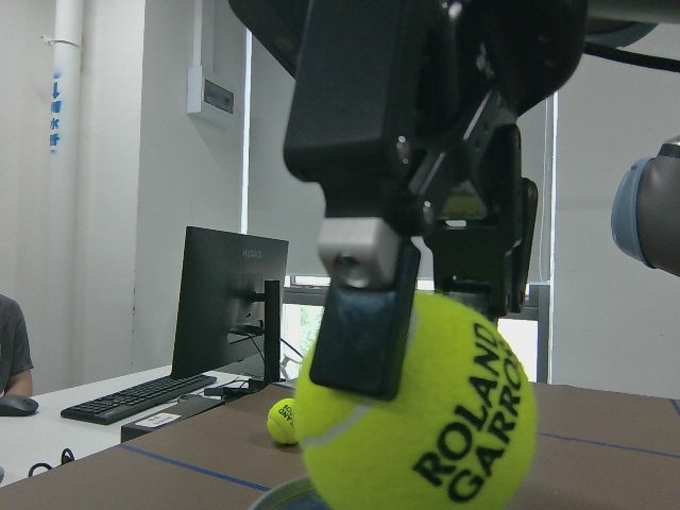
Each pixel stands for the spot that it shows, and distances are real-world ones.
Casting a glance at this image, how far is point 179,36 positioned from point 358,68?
282.5cm

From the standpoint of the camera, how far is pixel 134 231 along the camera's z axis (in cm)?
231.5

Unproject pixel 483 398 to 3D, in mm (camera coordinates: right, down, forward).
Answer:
(34, 33, 116)

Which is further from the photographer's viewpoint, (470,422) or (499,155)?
(499,155)

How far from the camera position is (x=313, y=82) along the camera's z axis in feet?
0.370

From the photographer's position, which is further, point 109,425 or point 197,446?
point 109,425

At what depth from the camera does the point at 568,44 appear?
0.537 ft

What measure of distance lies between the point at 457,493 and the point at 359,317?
46 mm

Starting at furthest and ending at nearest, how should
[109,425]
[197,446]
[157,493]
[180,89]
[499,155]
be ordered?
[180,89], [109,425], [197,446], [157,493], [499,155]

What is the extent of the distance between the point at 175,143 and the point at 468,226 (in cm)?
258.0

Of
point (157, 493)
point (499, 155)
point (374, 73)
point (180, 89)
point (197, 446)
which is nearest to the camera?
point (374, 73)

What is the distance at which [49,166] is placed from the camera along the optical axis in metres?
2.393

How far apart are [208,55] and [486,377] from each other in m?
2.960

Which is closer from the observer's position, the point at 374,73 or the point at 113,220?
the point at 374,73

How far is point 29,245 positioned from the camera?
8.159 ft

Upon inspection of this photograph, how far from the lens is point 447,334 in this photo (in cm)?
12.1

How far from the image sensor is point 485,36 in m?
0.154

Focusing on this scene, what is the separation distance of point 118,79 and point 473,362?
267.7 centimetres

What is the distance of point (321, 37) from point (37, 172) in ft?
9.288

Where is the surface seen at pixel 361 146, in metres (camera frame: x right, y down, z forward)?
(0.004, -0.023, 0.102)

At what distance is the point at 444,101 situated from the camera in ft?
0.444

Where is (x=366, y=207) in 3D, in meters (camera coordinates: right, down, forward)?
(0.006, -0.011, 0.111)

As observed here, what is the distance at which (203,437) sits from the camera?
77.6 centimetres
